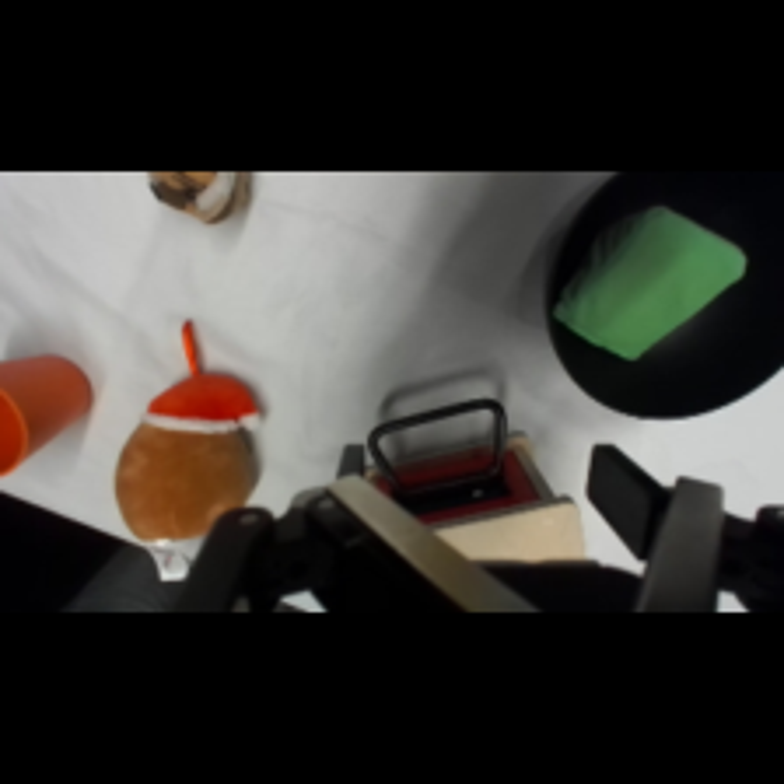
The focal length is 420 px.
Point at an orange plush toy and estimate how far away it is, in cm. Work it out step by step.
Location: (190, 460)
Edge pixels: (154, 541), (232, 380)
Apparent span = √((232 - 154)² + (541 - 380)²) = 179 px
Real span ≈ 13.4 cm
Depth = focal length · real span / apparent span = 420 · 13.4 / 179 = 31.4 cm
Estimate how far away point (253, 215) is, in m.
0.313
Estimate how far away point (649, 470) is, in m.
0.381
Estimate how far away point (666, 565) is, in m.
0.079
